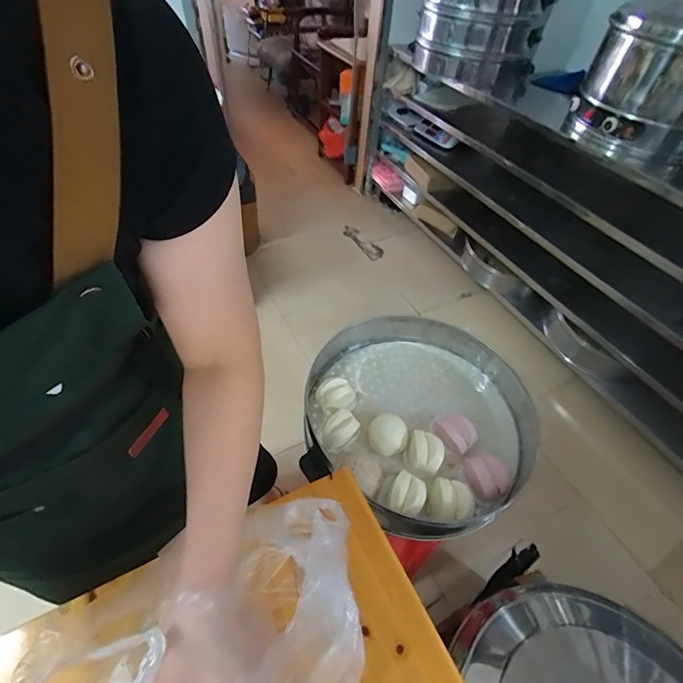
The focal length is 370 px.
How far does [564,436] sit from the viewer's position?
1551 millimetres

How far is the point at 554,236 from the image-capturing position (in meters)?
1.43

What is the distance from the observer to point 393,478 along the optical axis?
804 mm

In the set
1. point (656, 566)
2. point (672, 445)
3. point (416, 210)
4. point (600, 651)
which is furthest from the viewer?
point (416, 210)

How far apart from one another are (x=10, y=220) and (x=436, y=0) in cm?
198.9

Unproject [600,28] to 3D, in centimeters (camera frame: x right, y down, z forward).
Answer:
(89.0, -107.6, 127.0)

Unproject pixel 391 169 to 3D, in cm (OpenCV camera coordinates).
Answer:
(32.1, -109.9, 235.7)

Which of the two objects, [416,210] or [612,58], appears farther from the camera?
[416,210]

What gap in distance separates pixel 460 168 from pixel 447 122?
0.747ft

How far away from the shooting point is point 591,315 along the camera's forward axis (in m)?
1.38

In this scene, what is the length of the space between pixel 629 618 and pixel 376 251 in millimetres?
1850

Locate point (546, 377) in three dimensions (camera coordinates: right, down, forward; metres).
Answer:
(0.924, 0.163, 1.660)

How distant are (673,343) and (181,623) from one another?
4.821 feet

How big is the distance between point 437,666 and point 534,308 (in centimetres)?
150.8

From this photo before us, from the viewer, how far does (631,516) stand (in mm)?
1262

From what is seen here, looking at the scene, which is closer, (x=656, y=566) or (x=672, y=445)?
(x=656, y=566)

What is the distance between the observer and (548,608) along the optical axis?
74.2 cm

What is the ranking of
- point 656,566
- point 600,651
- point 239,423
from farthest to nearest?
point 656,566 → point 600,651 → point 239,423

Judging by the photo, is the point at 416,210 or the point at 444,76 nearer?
the point at 444,76

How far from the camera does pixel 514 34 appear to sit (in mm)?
1573

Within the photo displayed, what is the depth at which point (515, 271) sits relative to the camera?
1662 millimetres

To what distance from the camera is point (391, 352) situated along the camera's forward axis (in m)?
1.03

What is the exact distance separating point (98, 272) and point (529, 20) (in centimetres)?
198.6
